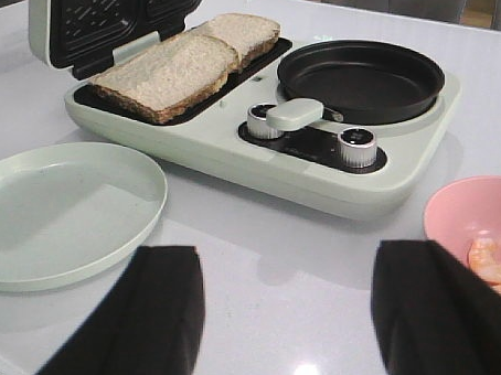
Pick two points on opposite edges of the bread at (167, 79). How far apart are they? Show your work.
True size: about 13.4 cm
Endpoints: (118, 105), (231, 47)
Size in pixels = sqrt((231 - 118)^2 + (105 - 47)^2) = 127 px
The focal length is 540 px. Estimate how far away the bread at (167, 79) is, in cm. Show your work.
Depth = focal length * true size / size in pixels = 540 * 13.4 / 127 = 57.0 cm
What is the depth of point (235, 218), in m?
0.467
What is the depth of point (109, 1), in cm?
55.7
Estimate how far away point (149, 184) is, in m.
0.494
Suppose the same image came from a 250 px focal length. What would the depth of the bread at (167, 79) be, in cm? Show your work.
Depth = focal length * true size / size in pixels = 250 * 13.4 / 127 = 26.4 cm
